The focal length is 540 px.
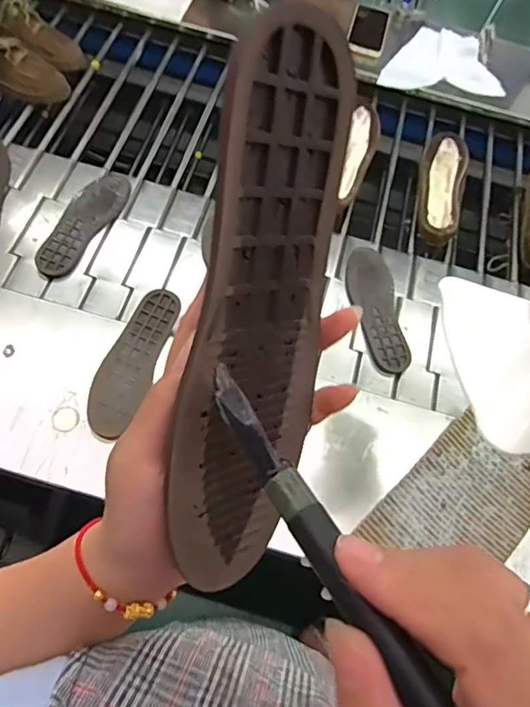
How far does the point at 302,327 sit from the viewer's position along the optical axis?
0.805 ft

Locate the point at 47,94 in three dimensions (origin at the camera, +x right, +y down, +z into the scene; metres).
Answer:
(-0.446, -0.531, 1.071)

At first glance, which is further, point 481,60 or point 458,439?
point 481,60

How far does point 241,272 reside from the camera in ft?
0.690

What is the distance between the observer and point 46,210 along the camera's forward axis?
0.940 meters

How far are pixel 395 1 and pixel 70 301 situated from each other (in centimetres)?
112.4

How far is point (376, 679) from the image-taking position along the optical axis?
0.152 metres

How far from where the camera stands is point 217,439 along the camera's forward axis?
22.8 cm

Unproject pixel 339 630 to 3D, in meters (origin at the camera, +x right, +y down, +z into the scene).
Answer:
(0.021, 0.078, 0.157)

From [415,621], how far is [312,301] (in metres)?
0.135

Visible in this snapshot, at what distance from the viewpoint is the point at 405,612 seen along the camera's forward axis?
151mm

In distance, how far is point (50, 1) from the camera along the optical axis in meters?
1.202

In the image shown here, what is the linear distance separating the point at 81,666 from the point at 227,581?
7.9 centimetres

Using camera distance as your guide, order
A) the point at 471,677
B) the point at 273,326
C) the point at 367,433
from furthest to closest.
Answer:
the point at 367,433 → the point at 273,326 → the point at 471,677

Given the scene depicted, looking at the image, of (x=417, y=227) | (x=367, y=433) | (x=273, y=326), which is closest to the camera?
(x=273, y=326)

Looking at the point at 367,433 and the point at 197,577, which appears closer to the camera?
the point at 197,577

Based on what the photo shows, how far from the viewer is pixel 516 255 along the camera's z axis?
1030 millimetres

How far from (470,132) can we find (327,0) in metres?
0.609

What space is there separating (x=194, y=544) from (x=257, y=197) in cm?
14.5

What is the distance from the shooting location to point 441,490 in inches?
29.72

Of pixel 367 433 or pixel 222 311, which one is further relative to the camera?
pixel 367 433

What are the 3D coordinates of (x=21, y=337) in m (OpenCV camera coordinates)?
(-0.360, -0.025, 0.782)

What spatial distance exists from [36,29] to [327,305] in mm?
827
